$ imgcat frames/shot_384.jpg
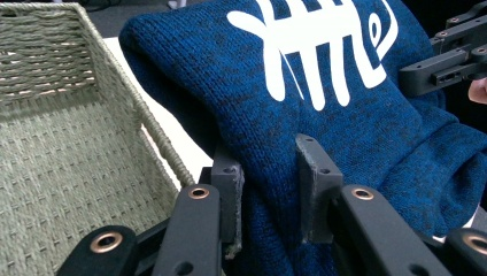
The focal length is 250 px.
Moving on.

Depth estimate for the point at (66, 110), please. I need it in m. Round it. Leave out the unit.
0.31
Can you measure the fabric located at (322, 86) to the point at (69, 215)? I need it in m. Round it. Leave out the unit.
0.26
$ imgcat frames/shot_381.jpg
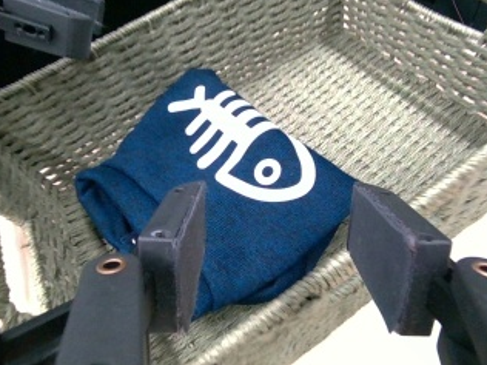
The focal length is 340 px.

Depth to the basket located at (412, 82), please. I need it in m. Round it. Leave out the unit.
0.34
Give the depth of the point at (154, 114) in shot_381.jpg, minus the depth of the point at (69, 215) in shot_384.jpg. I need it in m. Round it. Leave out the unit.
0.07
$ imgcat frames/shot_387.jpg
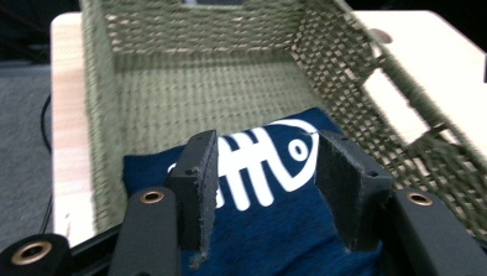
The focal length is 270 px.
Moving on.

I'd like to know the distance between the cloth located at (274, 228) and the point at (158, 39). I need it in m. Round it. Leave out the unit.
0.27
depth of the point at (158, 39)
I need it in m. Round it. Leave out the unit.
0.34
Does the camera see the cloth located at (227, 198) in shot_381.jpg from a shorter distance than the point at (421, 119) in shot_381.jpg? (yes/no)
Yes
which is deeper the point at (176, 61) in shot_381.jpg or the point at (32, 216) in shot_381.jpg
point at (176, 61) in shot_381.jpg
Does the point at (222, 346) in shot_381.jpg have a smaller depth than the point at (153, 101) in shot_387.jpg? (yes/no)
Yes
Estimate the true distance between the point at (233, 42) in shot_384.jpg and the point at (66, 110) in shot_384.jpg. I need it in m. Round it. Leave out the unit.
0.31
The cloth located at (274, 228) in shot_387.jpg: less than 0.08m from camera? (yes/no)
No
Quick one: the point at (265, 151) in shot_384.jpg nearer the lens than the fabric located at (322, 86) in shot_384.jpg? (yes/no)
Yes
